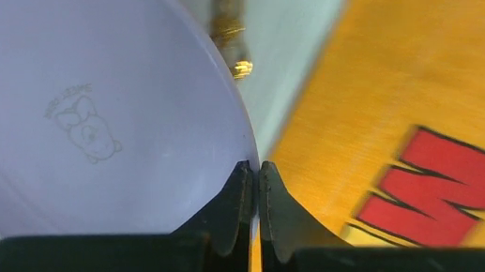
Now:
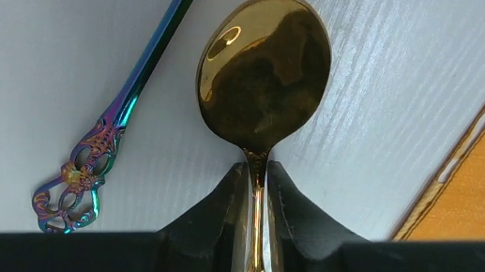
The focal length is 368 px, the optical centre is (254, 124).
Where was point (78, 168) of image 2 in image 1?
out of view
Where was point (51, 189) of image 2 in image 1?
out of view
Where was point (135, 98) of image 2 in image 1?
out of view
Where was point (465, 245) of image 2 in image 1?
on the gripper
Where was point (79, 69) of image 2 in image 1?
out of view
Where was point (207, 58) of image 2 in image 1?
out of view
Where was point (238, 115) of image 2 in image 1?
out of view
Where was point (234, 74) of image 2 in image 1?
out of view
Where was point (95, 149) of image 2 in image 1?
out of view
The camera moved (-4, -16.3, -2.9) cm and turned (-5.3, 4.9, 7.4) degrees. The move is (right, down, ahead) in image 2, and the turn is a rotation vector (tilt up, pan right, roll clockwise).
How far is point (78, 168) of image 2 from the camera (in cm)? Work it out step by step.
In image 1: out of view, so can't triangulate
Depth ~ 13.9 cm
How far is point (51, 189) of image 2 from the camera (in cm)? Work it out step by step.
In image 1: out of view, so can't triangulate
Depth ~ 14.4 cm
